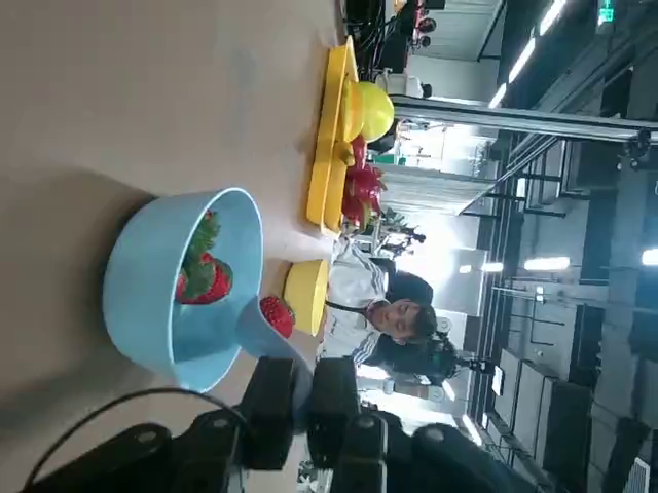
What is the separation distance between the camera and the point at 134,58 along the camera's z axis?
7.82 inches

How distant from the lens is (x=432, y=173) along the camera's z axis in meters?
5.758

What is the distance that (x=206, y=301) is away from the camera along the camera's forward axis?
10.20 inches

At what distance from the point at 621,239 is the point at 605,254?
1.204 m

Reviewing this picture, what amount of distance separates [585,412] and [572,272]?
1.798 meters

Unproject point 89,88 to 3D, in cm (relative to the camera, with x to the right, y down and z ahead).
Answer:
(-10.7, -7.2, 17.4)

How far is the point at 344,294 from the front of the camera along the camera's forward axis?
66.07 inches

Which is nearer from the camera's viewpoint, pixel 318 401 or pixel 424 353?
pixel 318 401

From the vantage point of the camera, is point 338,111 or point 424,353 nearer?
point 338,111

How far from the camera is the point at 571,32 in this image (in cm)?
468.1

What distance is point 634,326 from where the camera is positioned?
12.235 feet

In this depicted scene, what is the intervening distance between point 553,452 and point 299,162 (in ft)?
19.464

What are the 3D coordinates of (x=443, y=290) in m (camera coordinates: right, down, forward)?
(1.804, 0.640, 6.437)

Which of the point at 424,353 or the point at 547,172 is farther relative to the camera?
the point at 547,172

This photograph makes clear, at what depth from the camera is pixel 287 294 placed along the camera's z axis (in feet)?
1.856

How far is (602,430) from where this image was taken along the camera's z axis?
4.093 metres

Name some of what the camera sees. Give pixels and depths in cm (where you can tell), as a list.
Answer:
- light-blue spoon (255, 330)
- blue bowl (170, 297): 17.5 cm

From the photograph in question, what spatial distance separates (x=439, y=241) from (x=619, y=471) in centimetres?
364.2
